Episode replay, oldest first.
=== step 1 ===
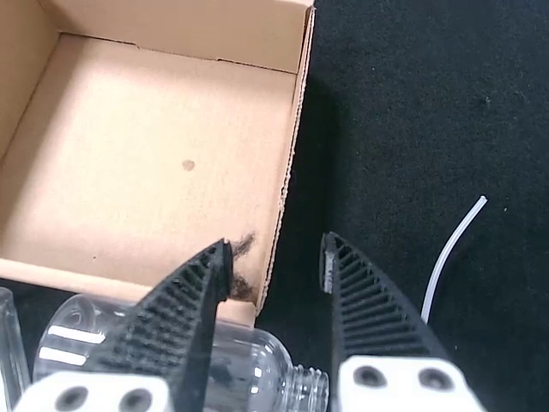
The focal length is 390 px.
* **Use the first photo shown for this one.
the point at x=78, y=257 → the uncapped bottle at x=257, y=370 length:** 105 mm
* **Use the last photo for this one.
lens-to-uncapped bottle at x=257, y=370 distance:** 158 mm
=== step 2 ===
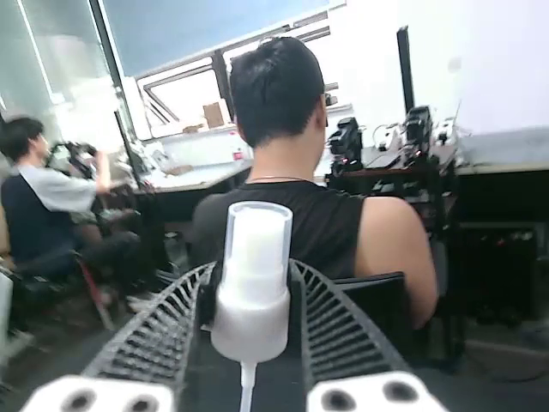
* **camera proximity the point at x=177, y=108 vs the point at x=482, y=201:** the point at x=482, y=201
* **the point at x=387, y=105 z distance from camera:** 1911 mm
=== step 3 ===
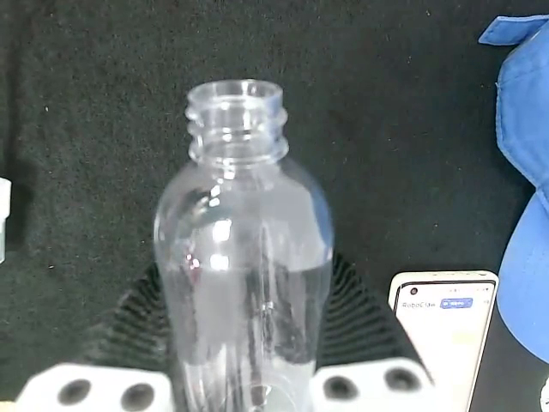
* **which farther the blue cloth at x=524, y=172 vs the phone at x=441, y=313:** the phone
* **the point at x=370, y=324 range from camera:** 95 mm
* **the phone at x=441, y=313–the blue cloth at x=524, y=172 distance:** 100 mm
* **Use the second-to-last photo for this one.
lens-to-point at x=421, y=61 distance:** 1769 mm
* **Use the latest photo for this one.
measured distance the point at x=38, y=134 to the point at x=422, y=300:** 236 mm
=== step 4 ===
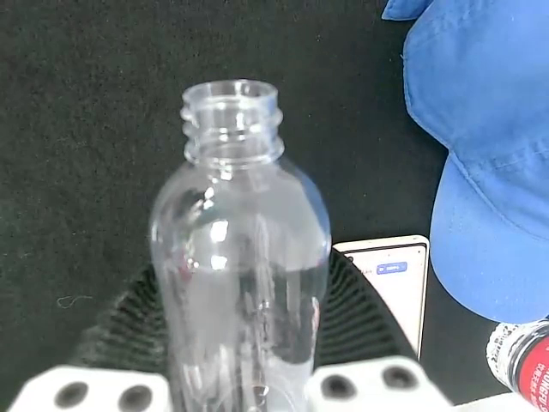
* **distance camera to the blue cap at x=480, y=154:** 219 mm
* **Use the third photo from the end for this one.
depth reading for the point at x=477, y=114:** 1726 mm
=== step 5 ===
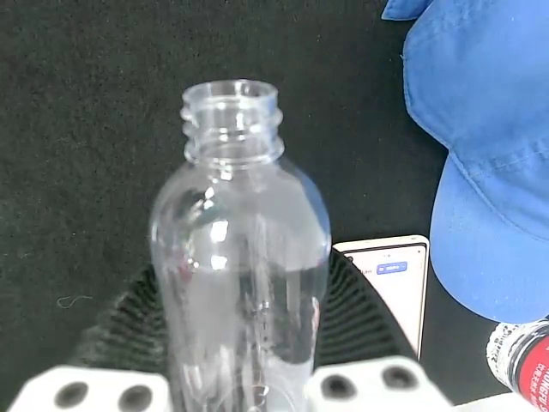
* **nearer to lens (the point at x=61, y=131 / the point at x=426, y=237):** the point at x=61, y=131
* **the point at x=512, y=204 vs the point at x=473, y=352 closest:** the point at x=512, y=204
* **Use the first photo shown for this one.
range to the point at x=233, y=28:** 208 mm
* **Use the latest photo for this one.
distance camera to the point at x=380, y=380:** 78 mm
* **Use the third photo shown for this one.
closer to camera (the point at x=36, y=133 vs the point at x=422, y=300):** the point at x=36, y=133
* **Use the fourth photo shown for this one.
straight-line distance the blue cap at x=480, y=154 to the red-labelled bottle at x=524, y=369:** 164 mm
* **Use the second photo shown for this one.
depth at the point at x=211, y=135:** 2471 mm
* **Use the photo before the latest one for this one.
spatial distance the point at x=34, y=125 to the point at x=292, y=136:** 138 mm
